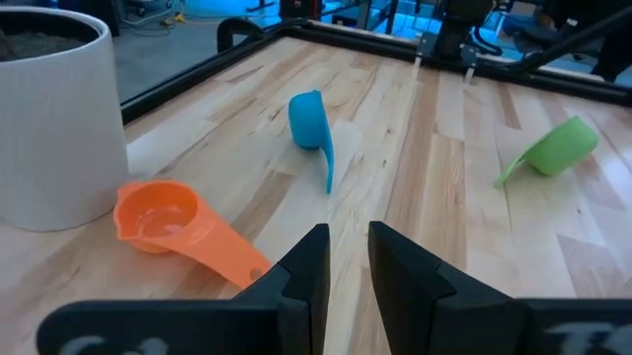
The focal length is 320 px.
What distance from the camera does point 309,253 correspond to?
7.9cm

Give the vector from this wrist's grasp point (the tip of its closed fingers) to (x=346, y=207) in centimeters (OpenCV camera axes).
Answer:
(1.6, 0.7, 20.5)

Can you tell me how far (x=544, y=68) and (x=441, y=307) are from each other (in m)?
0.828

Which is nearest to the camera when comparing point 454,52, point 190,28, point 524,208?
point 524,208

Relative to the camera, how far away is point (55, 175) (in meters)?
0.230

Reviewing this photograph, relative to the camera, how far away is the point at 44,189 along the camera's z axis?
233mm

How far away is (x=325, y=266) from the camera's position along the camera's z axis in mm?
79

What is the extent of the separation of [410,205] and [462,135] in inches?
7.55

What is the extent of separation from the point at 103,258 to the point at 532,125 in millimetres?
590

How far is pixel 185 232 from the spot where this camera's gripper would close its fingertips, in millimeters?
169

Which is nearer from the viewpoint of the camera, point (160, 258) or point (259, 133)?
point (160, 258)

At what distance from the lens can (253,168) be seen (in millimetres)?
349

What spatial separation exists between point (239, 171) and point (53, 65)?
0.583 ft

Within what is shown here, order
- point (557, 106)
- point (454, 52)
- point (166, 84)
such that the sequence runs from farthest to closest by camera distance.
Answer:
point (454, 52)
point (557, 106)
point (166, 84)

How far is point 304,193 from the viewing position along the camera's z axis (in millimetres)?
324

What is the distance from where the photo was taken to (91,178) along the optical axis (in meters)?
0.253

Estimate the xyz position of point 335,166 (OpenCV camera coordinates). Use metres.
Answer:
(0.018, -0.017, 0.366)

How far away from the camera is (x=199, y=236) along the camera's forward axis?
236 mm

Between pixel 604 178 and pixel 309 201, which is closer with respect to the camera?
pixel 309 201

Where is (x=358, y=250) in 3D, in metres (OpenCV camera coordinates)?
(0.034, 0.060, 0.274)

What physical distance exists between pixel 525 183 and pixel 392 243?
369mm

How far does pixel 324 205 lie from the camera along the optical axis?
12.35 inches

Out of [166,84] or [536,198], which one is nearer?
[536,198]

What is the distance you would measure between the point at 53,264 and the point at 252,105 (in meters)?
0.301

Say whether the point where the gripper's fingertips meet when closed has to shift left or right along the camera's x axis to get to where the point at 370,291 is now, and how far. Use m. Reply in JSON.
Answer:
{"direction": "right", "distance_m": 0.030}

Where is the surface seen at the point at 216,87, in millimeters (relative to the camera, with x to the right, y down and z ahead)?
(-158, -145, 492)

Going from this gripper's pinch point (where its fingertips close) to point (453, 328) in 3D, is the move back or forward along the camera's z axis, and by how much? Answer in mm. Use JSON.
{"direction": "back", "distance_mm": 58}
